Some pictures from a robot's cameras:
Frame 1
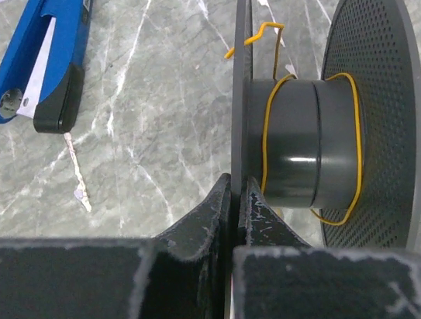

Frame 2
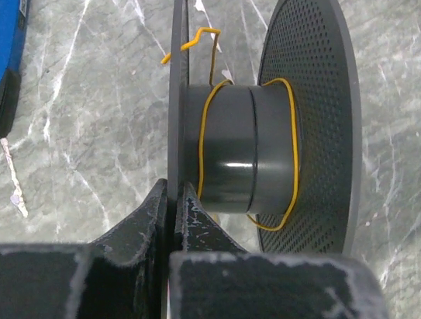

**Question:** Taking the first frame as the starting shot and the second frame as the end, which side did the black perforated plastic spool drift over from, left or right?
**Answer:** right

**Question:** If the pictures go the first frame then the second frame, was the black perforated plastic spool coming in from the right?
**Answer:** yes

